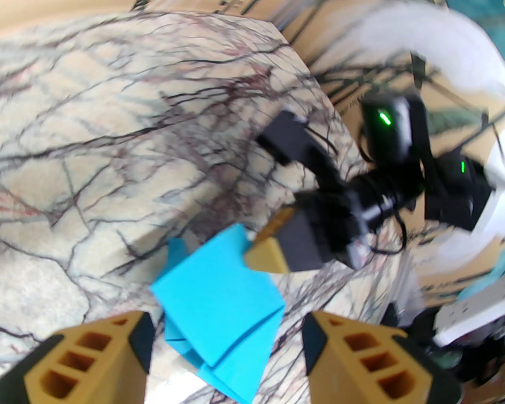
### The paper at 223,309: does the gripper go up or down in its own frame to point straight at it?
Down

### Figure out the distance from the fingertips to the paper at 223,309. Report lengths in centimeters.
Approximately 12.6 centimeters

